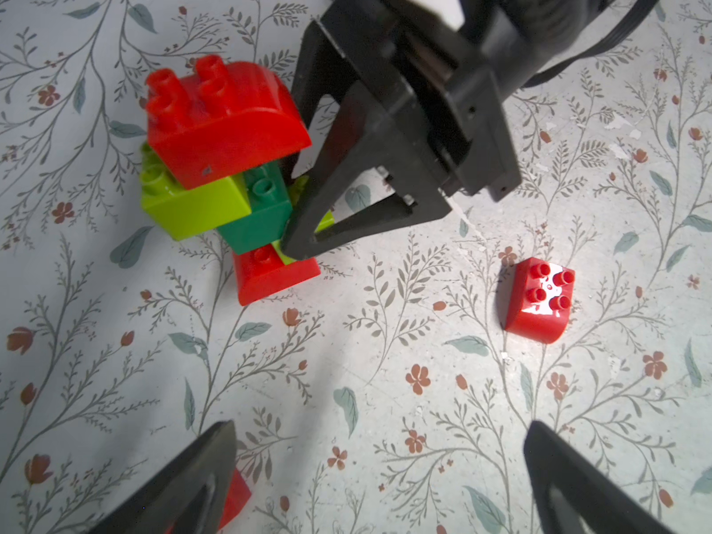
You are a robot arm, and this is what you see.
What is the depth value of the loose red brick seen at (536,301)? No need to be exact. 7 in
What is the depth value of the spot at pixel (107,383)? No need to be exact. 8 in
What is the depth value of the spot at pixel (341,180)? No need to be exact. 4 in
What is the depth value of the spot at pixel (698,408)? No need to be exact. 8 in
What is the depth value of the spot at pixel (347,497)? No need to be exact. 7 in
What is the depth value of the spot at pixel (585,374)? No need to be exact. 8 in
